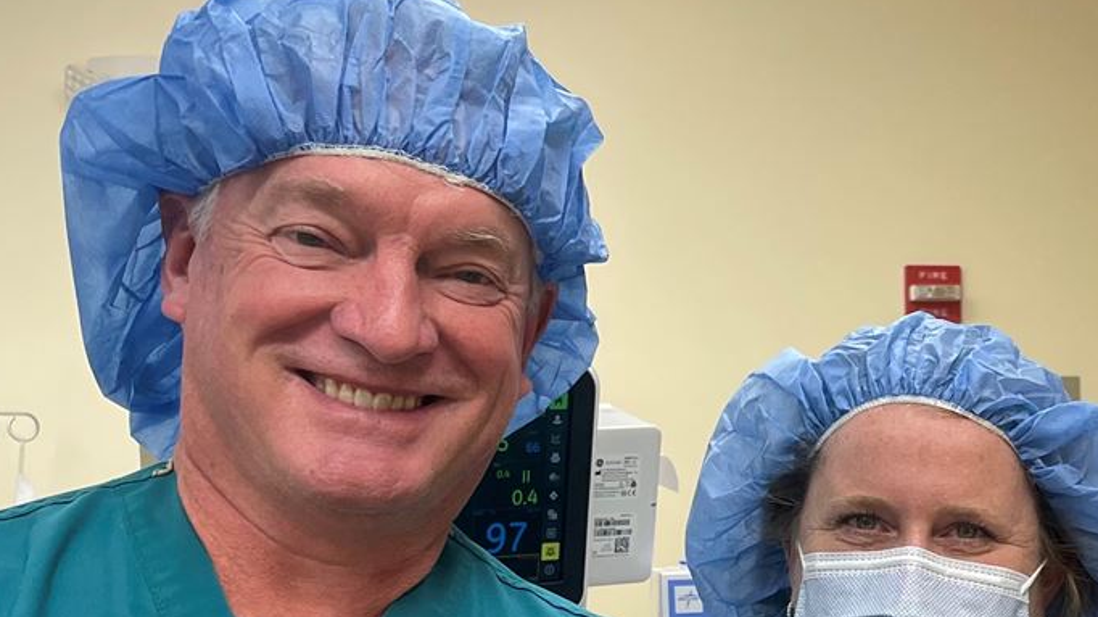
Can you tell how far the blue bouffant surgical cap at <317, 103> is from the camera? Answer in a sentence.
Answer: It's 1.34 meters away.
